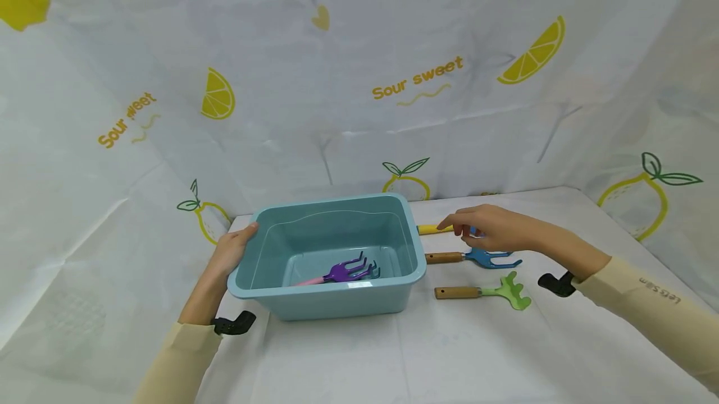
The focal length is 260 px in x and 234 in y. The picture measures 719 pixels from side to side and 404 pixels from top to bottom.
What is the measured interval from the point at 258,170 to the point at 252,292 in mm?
371

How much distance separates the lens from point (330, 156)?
2.084 ft

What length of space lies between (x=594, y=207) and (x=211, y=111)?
91.2cm

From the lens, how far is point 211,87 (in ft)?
1.688

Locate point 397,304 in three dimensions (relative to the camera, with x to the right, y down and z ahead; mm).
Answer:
(87, 221, 510)

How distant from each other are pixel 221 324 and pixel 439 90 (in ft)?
1.951

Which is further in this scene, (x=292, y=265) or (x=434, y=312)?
(x=292, y=265)

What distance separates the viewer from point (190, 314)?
1.263 feet

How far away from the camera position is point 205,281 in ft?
1.355

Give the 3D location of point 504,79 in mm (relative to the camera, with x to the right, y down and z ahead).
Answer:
(291, -261, 502)

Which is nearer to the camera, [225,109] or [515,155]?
[225,109]

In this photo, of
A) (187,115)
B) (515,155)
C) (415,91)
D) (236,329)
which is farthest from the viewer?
(515,155)

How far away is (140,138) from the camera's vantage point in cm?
53.8

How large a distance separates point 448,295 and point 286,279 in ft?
1.146

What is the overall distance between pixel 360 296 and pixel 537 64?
1.928 feet

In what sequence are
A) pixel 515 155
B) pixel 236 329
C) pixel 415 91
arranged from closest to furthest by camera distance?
pixel 236 329, pixel 415 91, pixel 515 155

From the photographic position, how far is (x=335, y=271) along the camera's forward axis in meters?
0.592

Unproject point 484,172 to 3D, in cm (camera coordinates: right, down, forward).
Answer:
(34.4, -8.6, 68.4)

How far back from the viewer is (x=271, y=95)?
0.520 meters

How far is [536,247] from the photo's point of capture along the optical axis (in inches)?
14.37

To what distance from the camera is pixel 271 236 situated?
575mm

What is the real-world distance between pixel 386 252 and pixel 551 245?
33.8cm
